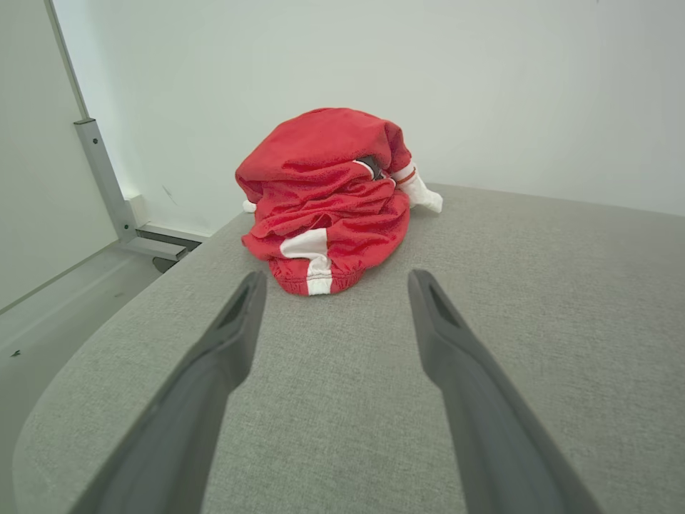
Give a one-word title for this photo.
Laundry
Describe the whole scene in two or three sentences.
A crumpled red piece of clothing with white details sits on a grey, fabric-like surface in front of a plain pale wall. Two dark gripper fingers reach in from the bottom of the picture. On the left there is a pale panel with a metal bracket.
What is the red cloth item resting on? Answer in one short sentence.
It is resting on a grey, fabric-like surface.
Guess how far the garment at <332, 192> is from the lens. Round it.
0.31 m
